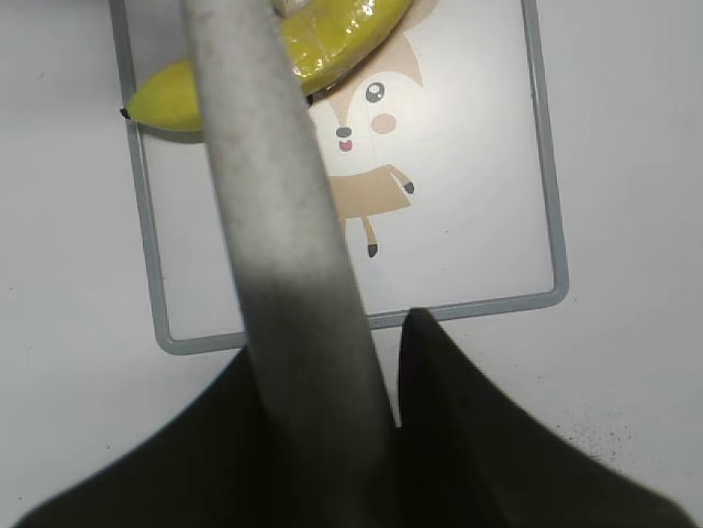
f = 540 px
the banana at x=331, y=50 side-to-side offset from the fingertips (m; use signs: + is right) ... -0.005
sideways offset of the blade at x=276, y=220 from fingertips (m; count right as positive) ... -0.011
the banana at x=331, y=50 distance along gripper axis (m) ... 0.173
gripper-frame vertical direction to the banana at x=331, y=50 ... up
